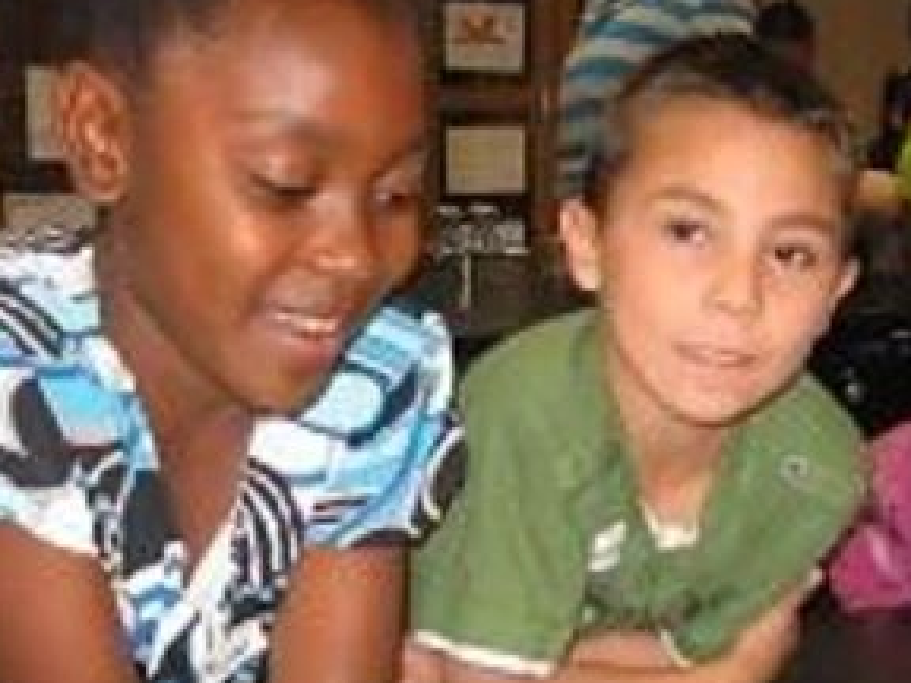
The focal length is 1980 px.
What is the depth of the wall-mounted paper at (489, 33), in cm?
378.5
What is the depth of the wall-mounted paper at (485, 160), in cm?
384.8
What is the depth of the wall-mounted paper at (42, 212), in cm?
349.8
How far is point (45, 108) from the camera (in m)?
3.469
